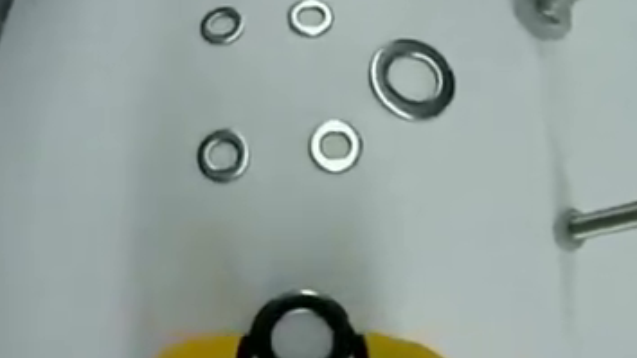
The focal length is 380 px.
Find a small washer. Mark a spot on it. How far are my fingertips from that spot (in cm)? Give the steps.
Where the fingertips would meet: pixel (297, 346), depth ≈ 12.5 cm
Small washer: pixel (331, 128), depth ≈ 13.8 cm
Ahead = object depth - fingertip depth = 13.8 - 12.5 = 1.3 cm
Right of the fingertips ≈ 1.3 cm
Down from the fingertips ≈ -7.7 cm
Straight-line distance = sqrt(ahead^2 + right^2 + down^2) = sqrt(1.3^2 + 1.3^2 + (-7.7)^2) = 7.9 cm
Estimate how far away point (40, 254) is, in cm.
13.0
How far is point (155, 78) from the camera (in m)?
0.147
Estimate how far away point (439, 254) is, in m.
0.126
